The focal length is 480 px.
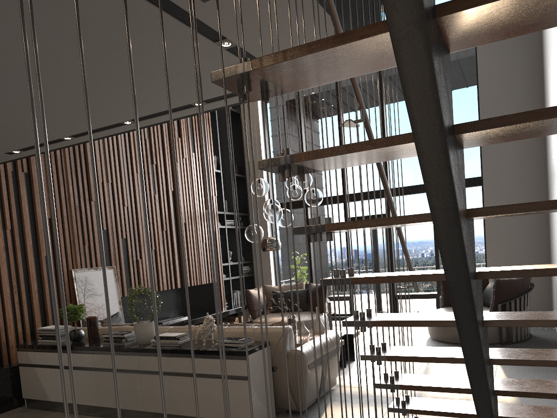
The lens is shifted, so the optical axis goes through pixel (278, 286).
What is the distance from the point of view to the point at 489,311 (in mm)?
6451

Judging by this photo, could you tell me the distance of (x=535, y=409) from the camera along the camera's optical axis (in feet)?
9.03

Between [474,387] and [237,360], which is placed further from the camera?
[237,360]

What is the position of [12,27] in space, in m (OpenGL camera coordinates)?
(-1.29, 1.26, -2.31)

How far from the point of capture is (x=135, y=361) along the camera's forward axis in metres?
4.34

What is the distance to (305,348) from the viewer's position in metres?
4.17

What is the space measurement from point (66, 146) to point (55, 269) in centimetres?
182

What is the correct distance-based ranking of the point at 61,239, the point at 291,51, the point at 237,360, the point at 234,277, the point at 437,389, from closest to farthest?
1. the point at 291,51
2. the point at 437,389
3. the point at 237,360
4. the point at 61,239
5. the point at 234,277

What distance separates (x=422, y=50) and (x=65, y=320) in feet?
2.99

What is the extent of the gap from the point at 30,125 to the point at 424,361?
355cm

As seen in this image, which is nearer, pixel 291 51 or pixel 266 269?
pixel 291 51

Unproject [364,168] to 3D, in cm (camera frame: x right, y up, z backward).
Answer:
(171, 233, -942)

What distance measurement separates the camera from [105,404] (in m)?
4.57

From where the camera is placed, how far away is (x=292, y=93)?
995 cm

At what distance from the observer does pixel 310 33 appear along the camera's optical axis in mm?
2627

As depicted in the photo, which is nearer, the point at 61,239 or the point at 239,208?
the point at 61,239

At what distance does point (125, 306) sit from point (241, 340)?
3491 millimetres

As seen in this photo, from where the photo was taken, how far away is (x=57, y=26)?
92.1 inches

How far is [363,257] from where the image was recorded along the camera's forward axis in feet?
90.1

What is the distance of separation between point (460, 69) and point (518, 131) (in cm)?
831

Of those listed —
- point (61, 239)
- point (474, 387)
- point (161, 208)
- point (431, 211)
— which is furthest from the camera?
point (161, 208)

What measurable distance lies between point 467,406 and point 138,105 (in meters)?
3.13

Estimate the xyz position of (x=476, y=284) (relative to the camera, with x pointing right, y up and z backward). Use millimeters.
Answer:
(728, 8, -1753)
